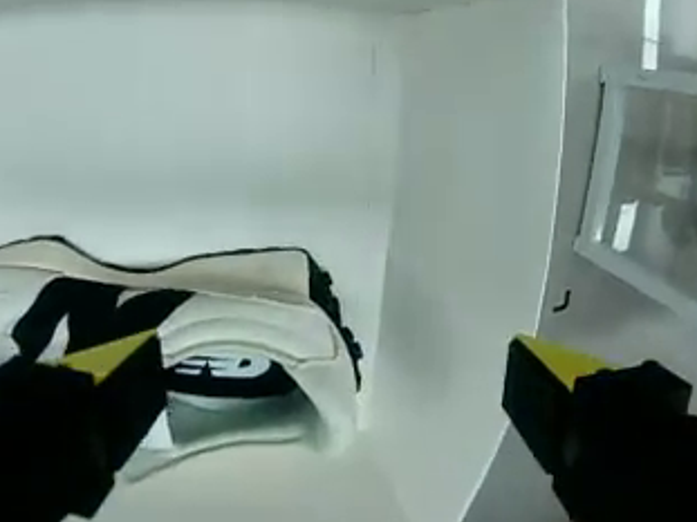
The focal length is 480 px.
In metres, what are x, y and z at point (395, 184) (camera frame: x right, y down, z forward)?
(0.028, -0.046, 0.280)

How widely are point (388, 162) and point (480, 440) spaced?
6.53 inches

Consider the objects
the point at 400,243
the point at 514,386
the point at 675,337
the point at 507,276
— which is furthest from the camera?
the point at 675,337

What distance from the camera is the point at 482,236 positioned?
195mm

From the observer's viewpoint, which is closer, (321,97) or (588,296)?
(321,97)

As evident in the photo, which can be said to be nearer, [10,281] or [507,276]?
[507,276]

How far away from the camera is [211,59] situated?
23.0cm

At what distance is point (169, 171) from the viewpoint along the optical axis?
0.817ft

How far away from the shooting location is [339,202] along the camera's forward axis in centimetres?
28.0

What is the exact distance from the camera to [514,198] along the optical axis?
17.1cm

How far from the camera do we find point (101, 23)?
0.206 metres

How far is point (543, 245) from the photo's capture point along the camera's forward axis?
158 millimetres

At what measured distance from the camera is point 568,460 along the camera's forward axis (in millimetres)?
83

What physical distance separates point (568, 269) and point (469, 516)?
1.175 meters

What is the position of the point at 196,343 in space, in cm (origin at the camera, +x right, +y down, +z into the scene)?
(-7.0, 4.0, 20.9)

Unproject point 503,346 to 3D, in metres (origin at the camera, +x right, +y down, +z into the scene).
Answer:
(0.063, 0.037, 0.186)

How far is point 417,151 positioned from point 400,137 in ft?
0.086

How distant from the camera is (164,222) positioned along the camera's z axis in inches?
10.24

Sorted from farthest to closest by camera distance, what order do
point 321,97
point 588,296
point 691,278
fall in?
point 691,278
point 588,296
point 321,97

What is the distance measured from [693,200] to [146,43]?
6.044 ft

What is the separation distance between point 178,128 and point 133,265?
8.9cm

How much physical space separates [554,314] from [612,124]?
2.072ft

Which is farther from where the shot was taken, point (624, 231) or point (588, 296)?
point (588, 296)
